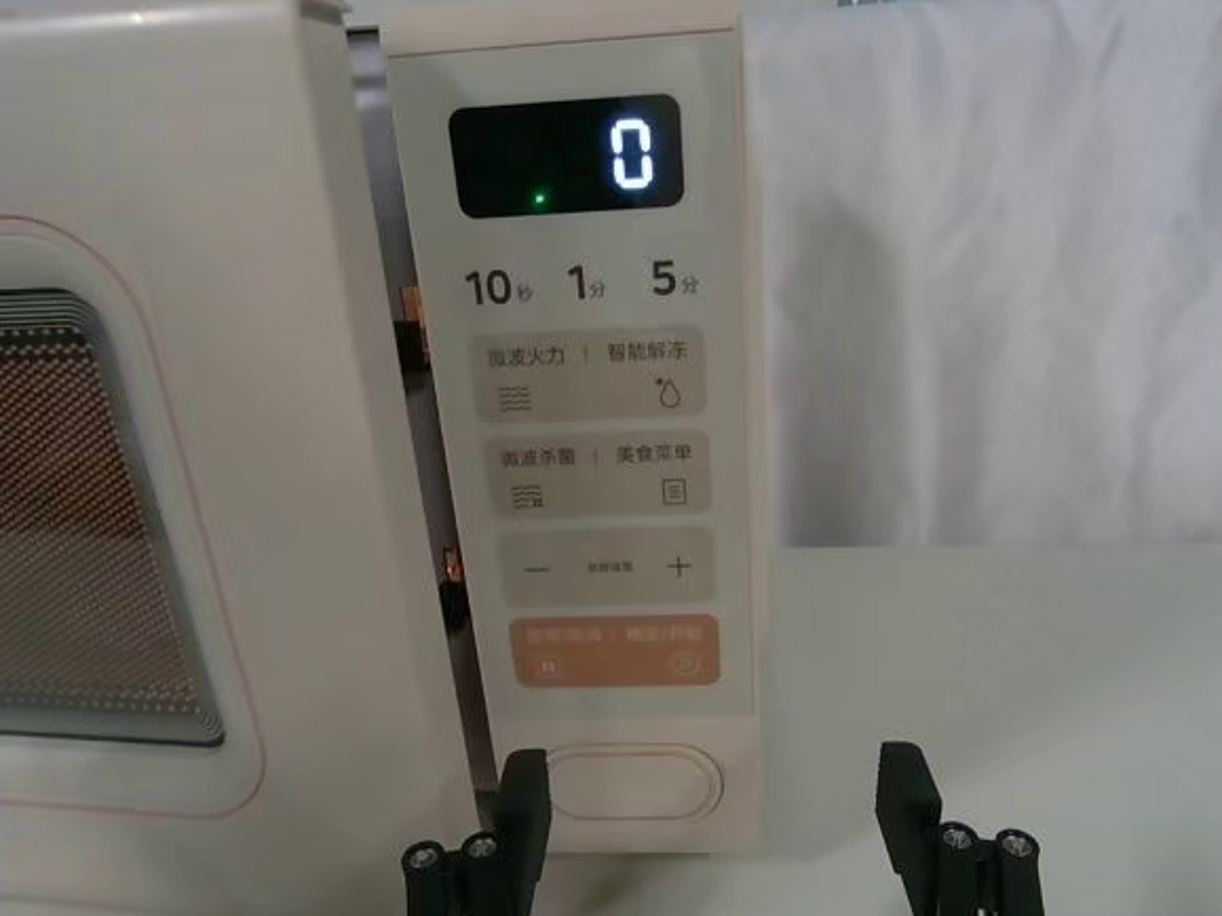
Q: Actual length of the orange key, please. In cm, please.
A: 5.9
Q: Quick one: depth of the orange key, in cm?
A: 23.5
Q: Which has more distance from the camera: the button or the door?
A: button
